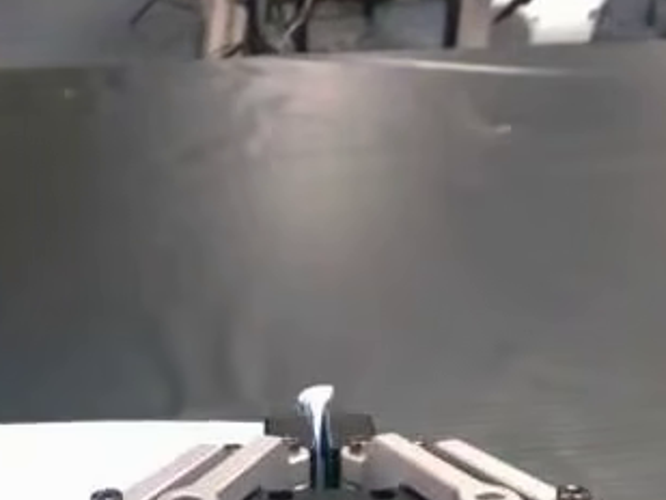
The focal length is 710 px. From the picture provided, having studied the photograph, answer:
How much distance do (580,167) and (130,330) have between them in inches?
10.08

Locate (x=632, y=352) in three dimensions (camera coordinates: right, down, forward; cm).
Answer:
(11.3, 3.9, 27.7)

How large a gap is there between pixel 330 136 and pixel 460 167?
78 mm

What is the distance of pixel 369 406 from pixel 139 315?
0.103m

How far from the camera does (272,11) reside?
85.52 inches

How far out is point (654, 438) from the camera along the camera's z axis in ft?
0.796

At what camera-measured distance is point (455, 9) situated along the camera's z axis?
87.96 inches

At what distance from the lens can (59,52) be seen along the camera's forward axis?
286.6cm

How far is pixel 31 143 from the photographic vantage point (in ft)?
1.331

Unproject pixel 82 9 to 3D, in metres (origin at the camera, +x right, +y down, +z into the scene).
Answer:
(-1.208, -1.159, 3.333)

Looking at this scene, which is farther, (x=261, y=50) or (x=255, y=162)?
(x=261, y=50)

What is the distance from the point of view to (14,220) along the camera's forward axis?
1.117ft

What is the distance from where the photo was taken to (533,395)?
257 mm

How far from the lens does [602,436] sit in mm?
243

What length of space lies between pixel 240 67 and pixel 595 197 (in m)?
0.259

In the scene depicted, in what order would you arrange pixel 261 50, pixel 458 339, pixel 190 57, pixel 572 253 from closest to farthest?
pixel 458 339 < pixel 572 253 < pixel 261 50 < pixel 190 57

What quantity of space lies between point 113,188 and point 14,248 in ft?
0.211

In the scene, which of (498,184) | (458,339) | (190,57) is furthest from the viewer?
(190,57)

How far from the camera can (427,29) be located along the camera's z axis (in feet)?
10.235

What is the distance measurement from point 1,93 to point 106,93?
0.072m

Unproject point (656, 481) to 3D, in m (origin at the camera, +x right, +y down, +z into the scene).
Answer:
(0.101, 0.073, 0.229)

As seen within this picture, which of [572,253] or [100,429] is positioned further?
[572,253]

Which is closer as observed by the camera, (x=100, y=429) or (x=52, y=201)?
(x=100, y=429)
